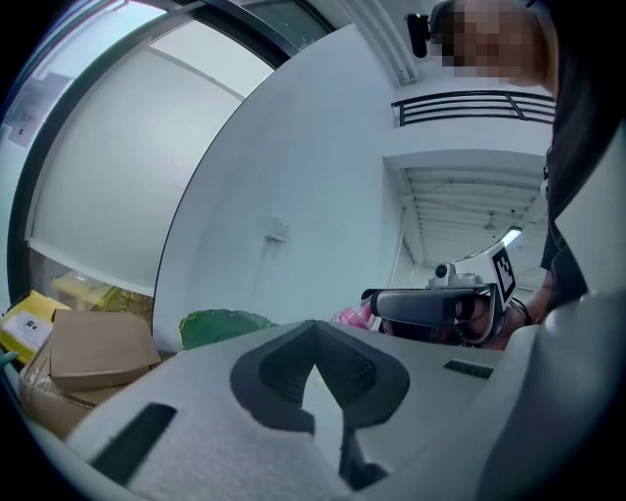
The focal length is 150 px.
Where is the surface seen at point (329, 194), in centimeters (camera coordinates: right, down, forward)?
(9.2, -30.9, 82.5)

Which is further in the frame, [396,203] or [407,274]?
[407,274]

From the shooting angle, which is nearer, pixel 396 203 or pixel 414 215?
pixel 396 203

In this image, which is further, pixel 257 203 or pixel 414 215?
pixel 414 215

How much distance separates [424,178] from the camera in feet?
5.260

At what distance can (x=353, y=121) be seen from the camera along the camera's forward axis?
0.908 metres

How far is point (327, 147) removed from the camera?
2.491 ft

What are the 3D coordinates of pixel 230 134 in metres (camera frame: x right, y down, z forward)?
(-0.290, -0.397, 0.403)

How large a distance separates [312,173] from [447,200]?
92.42 inches

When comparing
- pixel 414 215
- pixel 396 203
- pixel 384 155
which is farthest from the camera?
pixel 414 215

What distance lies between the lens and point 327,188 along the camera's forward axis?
0.807 meters

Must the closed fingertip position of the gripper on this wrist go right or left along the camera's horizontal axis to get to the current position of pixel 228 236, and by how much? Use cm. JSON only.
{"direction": "left", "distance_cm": 30.9}

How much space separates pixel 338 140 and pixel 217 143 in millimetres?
738

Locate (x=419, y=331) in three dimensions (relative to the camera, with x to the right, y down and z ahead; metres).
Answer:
(0.125, 0.099, 0.138)

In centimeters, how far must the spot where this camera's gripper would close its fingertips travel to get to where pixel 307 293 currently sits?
73.1

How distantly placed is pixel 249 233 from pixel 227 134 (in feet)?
1.222

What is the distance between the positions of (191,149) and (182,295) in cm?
52.4

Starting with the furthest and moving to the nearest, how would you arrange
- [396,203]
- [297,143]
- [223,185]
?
[396,203] > [297,143] > [223,185]

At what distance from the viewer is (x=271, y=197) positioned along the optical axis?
1.907ft

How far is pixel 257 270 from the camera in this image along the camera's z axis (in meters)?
0.586

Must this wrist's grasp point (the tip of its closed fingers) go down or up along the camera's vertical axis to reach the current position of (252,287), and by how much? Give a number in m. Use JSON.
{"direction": "down", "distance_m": 0.112}

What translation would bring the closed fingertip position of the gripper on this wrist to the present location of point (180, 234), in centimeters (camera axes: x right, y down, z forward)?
(-41.0, -9.3, 24.9)

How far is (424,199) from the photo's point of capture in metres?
1.989

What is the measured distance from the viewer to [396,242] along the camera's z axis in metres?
2.038

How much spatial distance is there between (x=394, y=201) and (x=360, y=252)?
1.093 meters

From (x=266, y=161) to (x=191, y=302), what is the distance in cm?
59.8

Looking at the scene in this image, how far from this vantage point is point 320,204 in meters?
0.785
